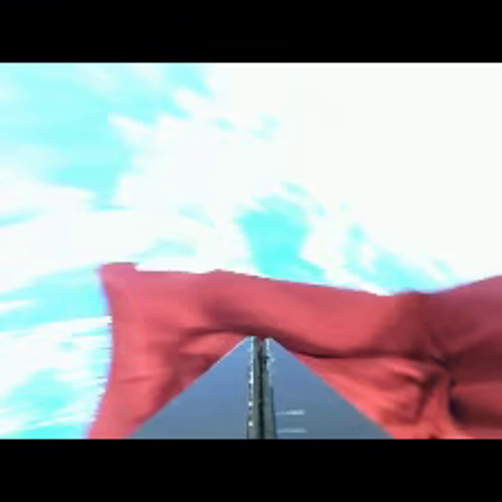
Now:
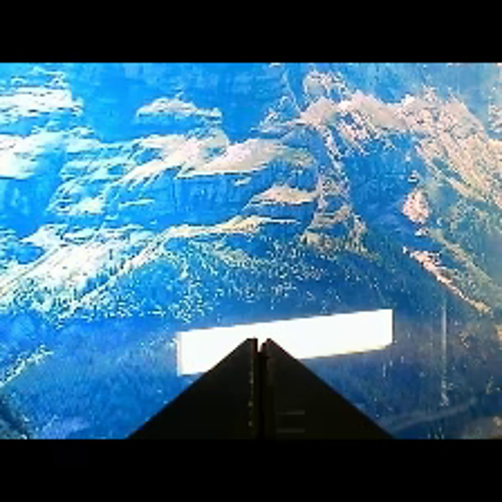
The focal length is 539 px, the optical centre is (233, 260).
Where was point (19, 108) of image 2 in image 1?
out of view
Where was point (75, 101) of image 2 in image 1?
out of view
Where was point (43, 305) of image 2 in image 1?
out of view
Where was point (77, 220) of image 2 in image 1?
out of view
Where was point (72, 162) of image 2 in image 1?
out of view
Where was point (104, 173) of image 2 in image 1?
out of view
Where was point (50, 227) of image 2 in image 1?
out of view
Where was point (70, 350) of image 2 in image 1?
out of view
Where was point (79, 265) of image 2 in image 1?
out of view
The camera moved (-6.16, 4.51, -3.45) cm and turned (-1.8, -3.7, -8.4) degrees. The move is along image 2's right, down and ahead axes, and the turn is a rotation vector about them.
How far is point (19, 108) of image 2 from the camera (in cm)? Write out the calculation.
In image 1: out of view, so can't triangulate
Depth by eye ≈ 42.9 cm
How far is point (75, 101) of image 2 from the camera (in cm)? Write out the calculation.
In image 1: out of view, so can't triangulate
Depth by eye ≈ 44.8 cm
